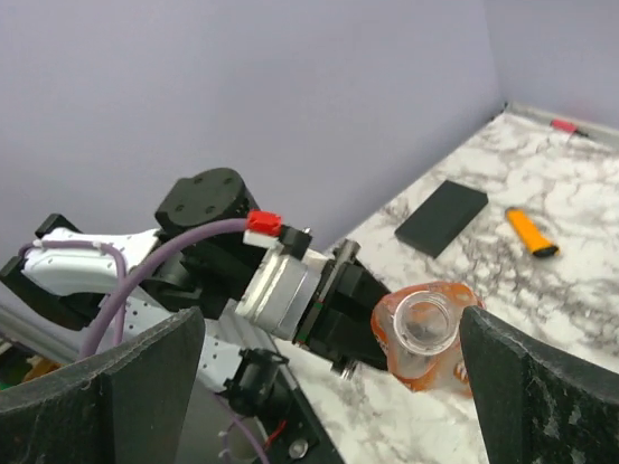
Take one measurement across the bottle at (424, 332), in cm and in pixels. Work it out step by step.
True size: about 5.7 cm
Endpoints: (419, 390), (430, 283)
Size in the image = sqrt((430 - 419)^2 + (390 - 283)^2) = 108 px
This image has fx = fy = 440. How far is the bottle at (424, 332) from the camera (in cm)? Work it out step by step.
Depth = focal length * true size / size in the image = 440 * 5.7 / 108 = 23.2 cm
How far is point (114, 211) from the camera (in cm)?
72.9
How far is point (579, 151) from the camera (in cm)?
81.5
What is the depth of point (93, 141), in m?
0.66
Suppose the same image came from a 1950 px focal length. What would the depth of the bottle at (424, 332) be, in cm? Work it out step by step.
Depth = focal length * true size / size in the image = 1950 * 5.7 / 108 = 102.9 cm
